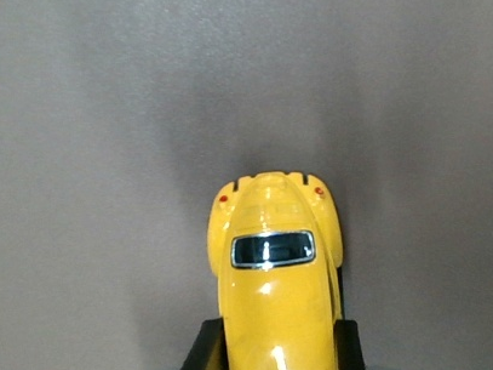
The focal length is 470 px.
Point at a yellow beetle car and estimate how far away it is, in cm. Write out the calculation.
Pixel: (275, 251)
Endpoints: (221, 314), (341, 311)
Span in the image = sqrt((341 - 221)^2 + (314 - 311)^2) = 120 px
Actual span: about 4.0 cm
Distance = focal length * actual span / span in the image = 470 * 4.0 / 120 = 15.7 cm
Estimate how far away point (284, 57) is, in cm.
17.0
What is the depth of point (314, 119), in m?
0.174
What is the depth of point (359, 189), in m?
0.180
